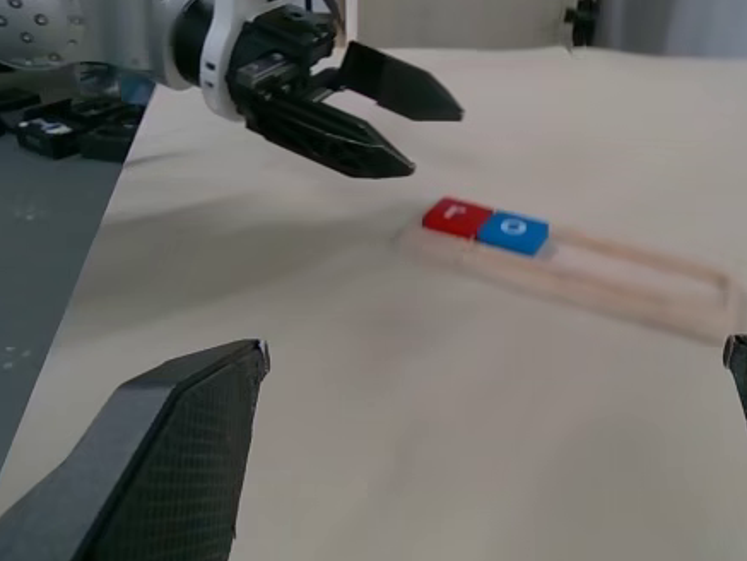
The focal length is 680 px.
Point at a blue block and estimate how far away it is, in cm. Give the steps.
Location: (517, 233)
Opposite edges: (486, 224), (543, 241)
Span in the image = √((543 − 486)² + (241 − 224)²) = 59 px
Actual span ≈ 3.4 cm
Depth = focal length × actual span / span in the image = 680 × 3.4 / 59 = 39.2 cm
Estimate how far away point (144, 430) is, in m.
0.067
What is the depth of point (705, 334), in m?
0.306
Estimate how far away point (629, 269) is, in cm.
35.3
